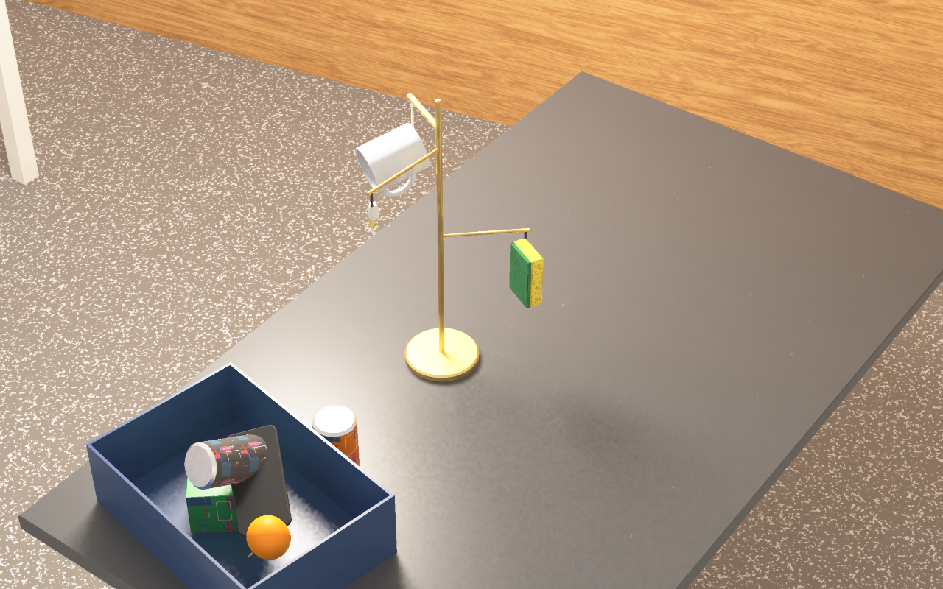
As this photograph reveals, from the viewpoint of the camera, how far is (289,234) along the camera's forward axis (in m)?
4.489

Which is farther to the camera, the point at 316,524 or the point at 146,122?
the point at 146,122

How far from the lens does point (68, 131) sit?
15.900 feet

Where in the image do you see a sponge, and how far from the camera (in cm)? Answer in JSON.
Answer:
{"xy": [526, 273], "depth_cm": 265.0}

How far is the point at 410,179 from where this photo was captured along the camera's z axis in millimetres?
2703

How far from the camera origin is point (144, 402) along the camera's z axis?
4007 millimetres

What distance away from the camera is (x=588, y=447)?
2685mm

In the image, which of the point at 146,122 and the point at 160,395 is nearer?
the point at 160,395

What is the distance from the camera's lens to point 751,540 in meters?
3.683

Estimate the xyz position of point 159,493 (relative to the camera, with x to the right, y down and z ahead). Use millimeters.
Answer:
(-466, 297, 2606)

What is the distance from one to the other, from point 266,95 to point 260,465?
2.653m

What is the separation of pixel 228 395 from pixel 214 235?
72.91 inches

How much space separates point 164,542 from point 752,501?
0.866m

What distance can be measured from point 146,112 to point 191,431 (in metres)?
2.419

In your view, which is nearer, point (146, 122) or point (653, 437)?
point (653, 437)

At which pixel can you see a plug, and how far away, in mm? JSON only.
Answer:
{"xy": [373, 215], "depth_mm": 2468}

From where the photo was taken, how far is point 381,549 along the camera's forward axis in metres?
2.486

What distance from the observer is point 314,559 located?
238.1 cm

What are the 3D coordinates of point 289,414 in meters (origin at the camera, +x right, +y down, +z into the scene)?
(-0.268, 0.177, 2.572)
